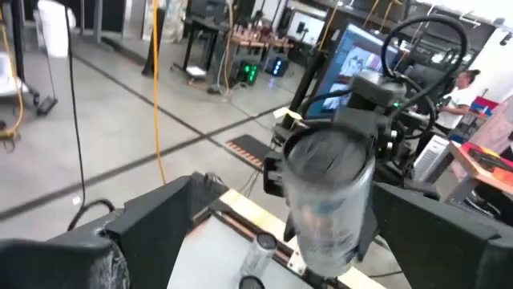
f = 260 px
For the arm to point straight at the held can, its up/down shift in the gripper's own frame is 2.1 cm down.
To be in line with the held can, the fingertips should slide 3.1 cm right.
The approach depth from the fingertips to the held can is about 3.6 cm.
